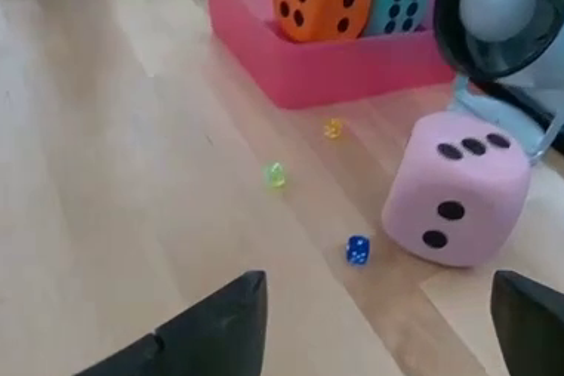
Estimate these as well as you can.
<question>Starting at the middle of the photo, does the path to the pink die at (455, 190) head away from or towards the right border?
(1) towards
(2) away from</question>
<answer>1</answer>
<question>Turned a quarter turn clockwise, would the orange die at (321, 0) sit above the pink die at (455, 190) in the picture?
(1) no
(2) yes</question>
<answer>2</answer>
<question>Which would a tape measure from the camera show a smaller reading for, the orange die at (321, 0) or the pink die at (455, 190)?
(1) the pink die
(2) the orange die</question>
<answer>1</answer>
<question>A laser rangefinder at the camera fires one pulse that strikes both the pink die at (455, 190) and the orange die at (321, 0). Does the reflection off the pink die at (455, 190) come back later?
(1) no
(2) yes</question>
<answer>1</answer>
